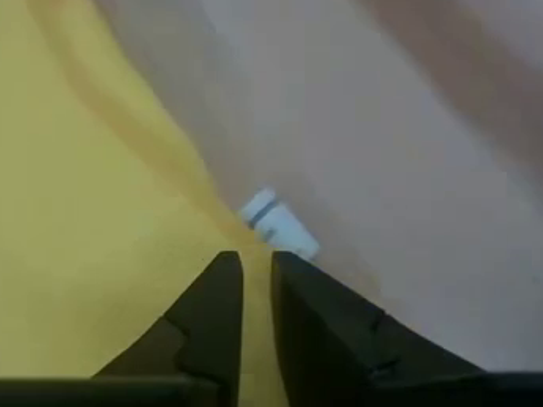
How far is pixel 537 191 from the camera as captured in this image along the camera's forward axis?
13.4 centimetres

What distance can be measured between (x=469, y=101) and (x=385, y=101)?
0.022m

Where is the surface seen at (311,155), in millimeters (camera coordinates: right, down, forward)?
(11, -14, 147)

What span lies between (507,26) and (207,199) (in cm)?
10.3

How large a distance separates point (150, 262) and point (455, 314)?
0.247ft

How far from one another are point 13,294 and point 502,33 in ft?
0.527

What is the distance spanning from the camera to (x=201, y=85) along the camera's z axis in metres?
0.165

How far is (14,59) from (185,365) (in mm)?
157

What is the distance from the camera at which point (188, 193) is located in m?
0.145

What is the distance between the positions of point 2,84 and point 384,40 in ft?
0.428

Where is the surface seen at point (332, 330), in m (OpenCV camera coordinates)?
(0.008, 0.017, 0.073)

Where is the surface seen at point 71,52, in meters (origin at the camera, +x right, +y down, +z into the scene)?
(-0.071, -0.054, 0.174)

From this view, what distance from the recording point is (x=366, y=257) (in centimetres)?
13.1

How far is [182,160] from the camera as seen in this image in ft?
0.495

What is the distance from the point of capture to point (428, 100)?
5.93 inches

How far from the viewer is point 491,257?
0.128m

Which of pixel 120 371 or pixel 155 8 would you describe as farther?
pixel 155 8

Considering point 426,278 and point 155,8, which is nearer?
point 426,278

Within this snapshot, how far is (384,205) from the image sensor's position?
5.41 inches

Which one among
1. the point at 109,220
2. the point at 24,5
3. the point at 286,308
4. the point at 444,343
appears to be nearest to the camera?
the point at 286,308

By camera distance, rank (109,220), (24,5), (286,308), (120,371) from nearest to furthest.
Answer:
(120,371), (286,308), (109,220), (24,5)

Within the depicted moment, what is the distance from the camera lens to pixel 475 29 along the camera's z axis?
16.0 centimetres

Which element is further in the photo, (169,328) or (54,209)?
(54,209)
